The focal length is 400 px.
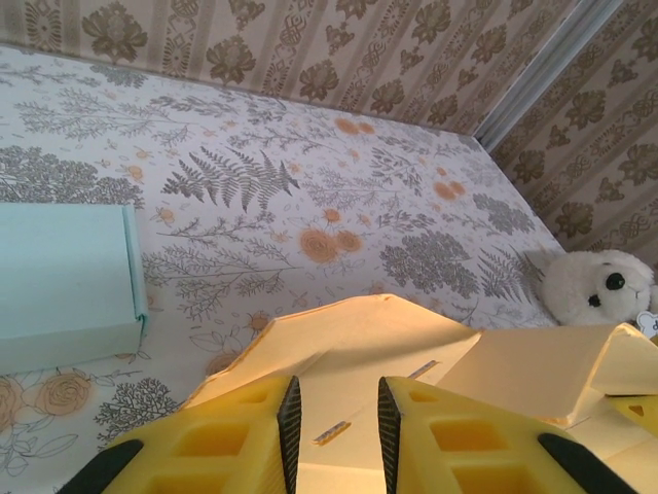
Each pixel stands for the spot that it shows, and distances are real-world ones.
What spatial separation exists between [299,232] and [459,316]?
0.204m

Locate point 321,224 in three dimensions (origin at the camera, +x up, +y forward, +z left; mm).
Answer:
(26, 452, 13)

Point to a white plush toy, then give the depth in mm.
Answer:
(596, 288), 483 mm

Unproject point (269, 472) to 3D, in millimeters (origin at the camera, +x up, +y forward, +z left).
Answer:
(-36, 64, 10)

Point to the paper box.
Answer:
(380, 340)

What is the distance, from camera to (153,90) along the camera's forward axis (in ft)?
1.557

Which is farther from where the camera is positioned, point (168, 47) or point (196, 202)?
point (168, 47)

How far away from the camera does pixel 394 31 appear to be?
603 millimetres

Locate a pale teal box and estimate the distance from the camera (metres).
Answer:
[62, 273], 0.252 metres

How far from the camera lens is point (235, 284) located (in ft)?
1.164

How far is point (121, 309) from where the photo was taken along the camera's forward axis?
25.5 centimetres

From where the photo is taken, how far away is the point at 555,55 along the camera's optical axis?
726mm

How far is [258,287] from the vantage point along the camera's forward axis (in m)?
0.363

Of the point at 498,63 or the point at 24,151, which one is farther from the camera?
the point at 498,63

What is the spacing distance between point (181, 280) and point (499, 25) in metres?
0.655

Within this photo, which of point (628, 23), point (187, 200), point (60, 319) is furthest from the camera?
point (628, 23)

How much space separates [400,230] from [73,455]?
39.4 cm

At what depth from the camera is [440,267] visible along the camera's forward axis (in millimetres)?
499

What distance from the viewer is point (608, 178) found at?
0.676 m

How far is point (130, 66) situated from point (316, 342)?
541 mm
